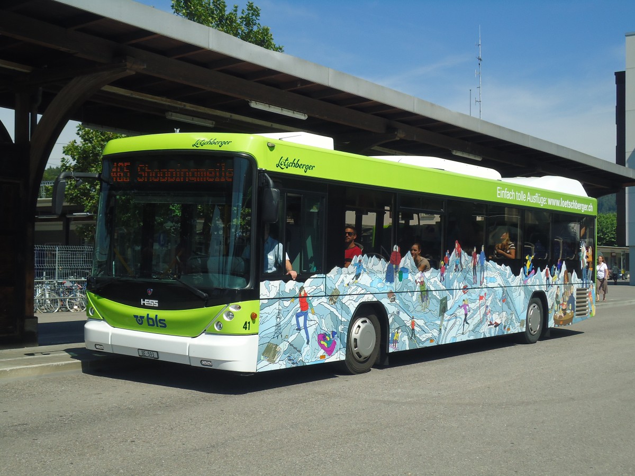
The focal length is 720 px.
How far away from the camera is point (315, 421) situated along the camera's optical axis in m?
7.12

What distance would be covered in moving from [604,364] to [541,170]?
1133 centimetres

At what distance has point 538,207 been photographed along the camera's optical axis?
1462 cm

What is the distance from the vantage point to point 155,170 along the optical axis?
880 cm

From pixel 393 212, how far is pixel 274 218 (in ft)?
9.94

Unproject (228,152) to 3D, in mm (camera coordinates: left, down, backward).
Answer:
(1032, -1001, -8352)

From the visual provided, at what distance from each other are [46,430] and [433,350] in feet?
27.9

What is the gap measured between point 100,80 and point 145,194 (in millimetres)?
2891

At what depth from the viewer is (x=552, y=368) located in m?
11.1

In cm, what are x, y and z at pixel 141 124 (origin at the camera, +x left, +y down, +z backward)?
(375, -242, -1528)

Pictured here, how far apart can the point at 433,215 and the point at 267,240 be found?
390 cm

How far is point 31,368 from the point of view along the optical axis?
9.12m

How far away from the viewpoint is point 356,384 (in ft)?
30.8

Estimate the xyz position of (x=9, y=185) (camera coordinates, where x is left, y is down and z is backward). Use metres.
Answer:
(4.81, -0.82, -11.21)

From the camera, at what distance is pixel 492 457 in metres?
5.93

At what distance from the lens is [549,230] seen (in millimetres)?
15008

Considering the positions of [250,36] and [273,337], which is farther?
[250,36]

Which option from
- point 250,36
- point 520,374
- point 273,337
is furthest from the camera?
point 250,36

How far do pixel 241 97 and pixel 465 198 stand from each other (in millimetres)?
4246

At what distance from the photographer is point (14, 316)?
11305mm

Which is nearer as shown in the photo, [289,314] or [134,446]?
[134,446]

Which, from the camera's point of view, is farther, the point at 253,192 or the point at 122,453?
the point at 253,192

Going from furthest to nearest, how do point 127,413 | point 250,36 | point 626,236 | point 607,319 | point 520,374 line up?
point 626,236 → point 250,36 → point 607,319 → point 520,374 → point 127,413
